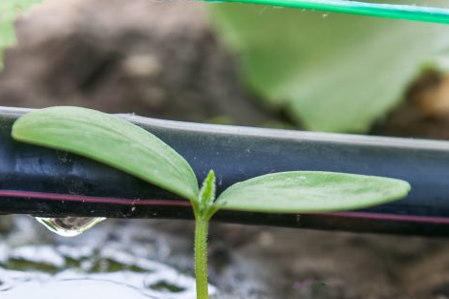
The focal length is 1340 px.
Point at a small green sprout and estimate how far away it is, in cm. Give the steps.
Position in the image: (203, 203)
Edges: (31, 113), (392, 201)
Apparent size = sqrt((392 - 31)^2 + (201 - 113)^2) = 372 px
True size ≈ 5.9 cm
Distance from the camera = focal length * true size / apparent size = 1340 * 5.9 / 372 = 21.3 cm
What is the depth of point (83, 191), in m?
0.229
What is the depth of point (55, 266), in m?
0.272
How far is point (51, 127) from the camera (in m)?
0.211
